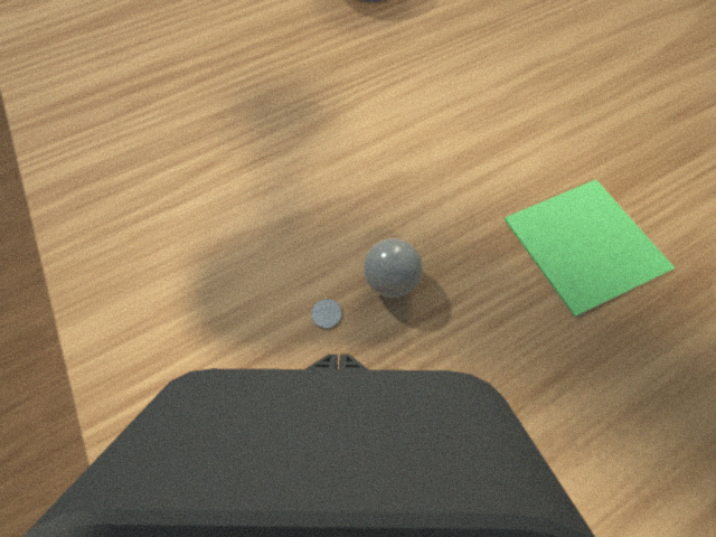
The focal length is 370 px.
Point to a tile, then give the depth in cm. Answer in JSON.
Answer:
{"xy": [587, 246], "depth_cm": 27.6}

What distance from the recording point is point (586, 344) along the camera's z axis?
248 mm

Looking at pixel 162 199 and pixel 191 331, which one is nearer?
pixel 191 331

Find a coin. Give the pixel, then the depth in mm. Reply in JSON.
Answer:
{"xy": [327, 313], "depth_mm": 258}

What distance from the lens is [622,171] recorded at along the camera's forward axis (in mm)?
307

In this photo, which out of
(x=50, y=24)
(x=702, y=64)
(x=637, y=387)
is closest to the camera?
(x=637, y=387)

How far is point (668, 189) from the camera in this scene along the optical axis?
29.8 centimetres

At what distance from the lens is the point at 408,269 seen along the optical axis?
0.23 m

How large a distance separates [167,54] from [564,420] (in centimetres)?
46.9

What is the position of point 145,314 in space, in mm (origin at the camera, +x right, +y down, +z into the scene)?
(-149, 33, 263)

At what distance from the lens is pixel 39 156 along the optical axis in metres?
0.33

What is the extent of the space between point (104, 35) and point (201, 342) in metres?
0.36

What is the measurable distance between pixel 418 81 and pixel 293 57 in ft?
0.42

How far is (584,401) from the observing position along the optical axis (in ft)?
0.77

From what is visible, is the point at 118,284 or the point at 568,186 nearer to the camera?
the point at 118,284

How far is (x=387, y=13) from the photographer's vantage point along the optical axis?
0.40 m

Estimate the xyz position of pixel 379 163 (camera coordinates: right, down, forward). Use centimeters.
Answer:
(1.8, -8.8, 31.5)

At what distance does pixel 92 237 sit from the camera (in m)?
0.29

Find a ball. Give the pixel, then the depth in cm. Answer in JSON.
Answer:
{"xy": [393, 267], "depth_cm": 23.2}

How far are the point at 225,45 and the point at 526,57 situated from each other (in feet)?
0.99
